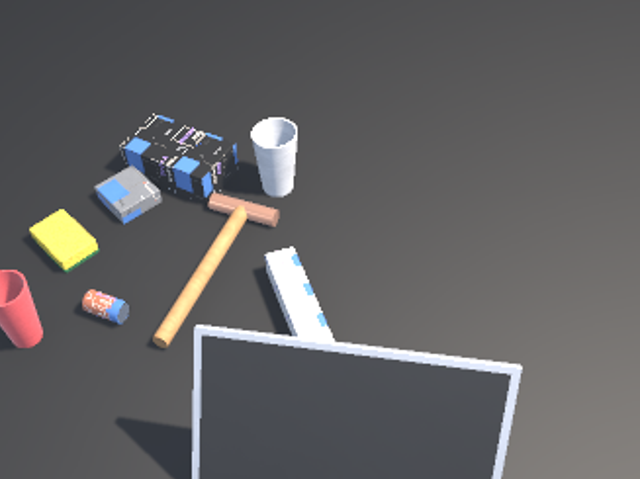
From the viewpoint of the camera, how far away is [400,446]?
2.820 ft

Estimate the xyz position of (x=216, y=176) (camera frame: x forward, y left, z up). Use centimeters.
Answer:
(124.6, 16.6, 9.9)

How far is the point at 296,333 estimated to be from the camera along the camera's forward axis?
1037 millimetres

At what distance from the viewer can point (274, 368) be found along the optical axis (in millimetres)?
854

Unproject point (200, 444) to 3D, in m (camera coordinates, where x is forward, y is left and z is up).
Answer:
(0.894, 0.140, -0.243)

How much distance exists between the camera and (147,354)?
105.7 cm

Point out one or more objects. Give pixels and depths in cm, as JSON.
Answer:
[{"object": "battery", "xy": [106, 305], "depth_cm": 107.7}, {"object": "box", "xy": [128, 194], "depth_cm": 123.3}, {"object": "cup", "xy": [276, 159], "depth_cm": 119.2}]

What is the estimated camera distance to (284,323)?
3.585ft

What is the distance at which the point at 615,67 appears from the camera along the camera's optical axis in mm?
1457

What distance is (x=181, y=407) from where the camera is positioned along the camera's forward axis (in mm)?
1001

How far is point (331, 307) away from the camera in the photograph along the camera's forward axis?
43.73 inches

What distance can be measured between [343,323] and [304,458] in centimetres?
25.5
